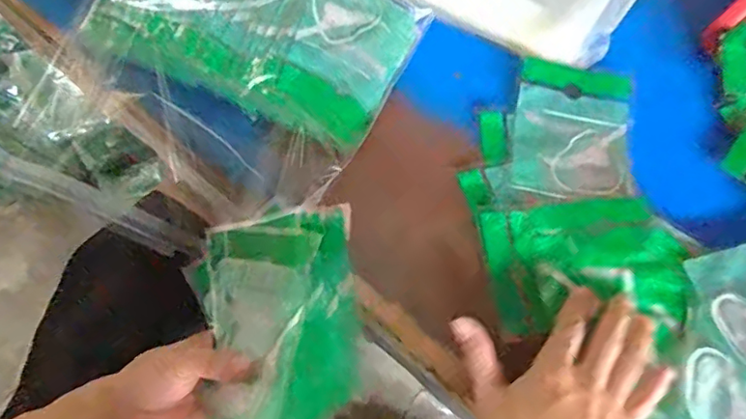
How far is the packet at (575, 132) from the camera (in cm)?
50.8
